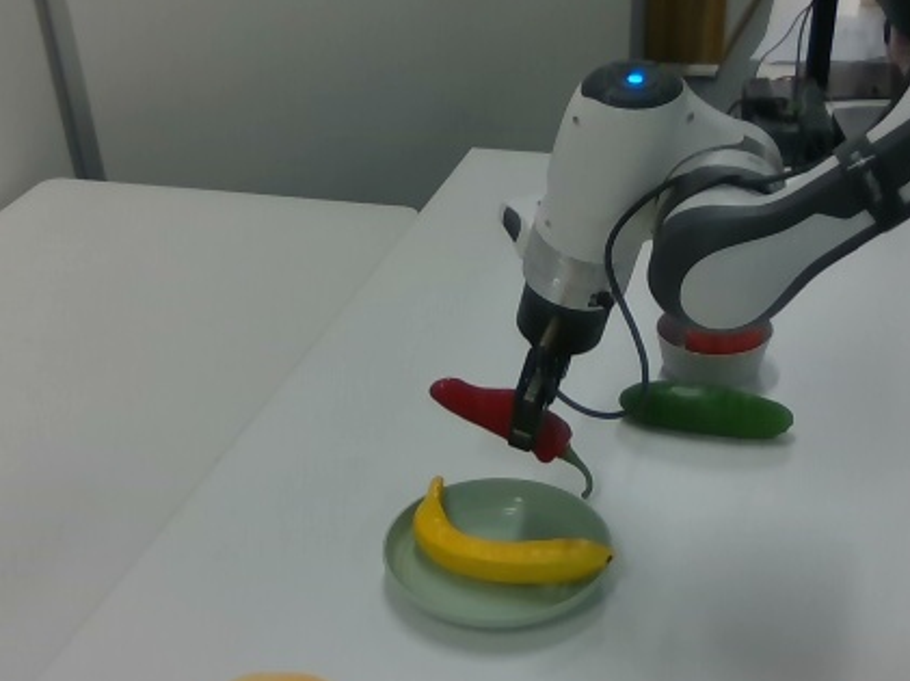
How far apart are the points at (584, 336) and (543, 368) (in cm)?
4.7
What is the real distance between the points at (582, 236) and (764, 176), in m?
0.138
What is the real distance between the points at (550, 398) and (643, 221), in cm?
19.2
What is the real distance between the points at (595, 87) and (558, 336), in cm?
21.0
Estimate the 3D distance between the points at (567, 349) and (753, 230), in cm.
22.8
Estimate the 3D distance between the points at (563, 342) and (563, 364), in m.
0.041
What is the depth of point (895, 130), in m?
0.854
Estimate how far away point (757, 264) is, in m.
0.901
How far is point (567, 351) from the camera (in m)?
1.091
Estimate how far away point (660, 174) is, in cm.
96.8
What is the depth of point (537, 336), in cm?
108.9
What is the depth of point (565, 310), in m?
1.062
